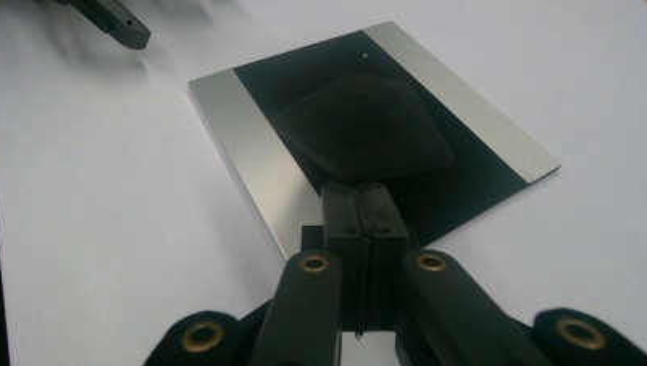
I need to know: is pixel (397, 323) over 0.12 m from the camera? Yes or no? no
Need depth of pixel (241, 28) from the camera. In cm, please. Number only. 25.4
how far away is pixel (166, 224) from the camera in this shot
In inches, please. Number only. 6.4
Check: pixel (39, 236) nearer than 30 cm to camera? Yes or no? yes
